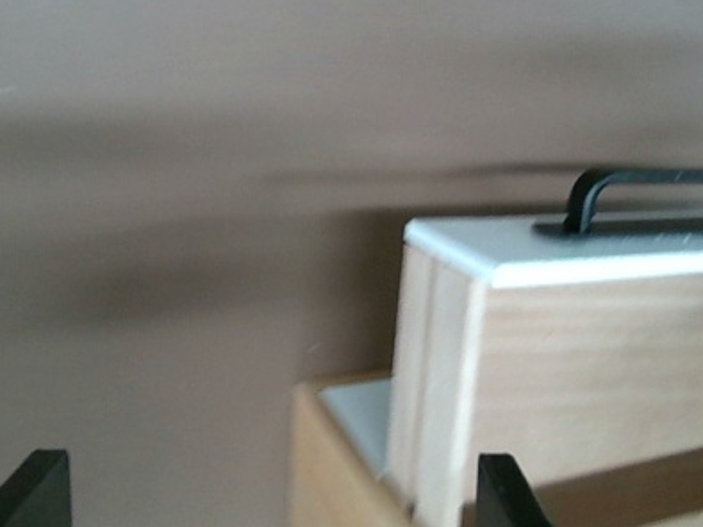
Which way, and how far, should the hand shift sideways to be centered on the drawer at (637, 340)? I need it in inches. Round it. Right: 8 in.
Advance the TCP 30 in along its approach direction: would it remain short of the drawer at (637, 340)? Reply YES or NO. NO.
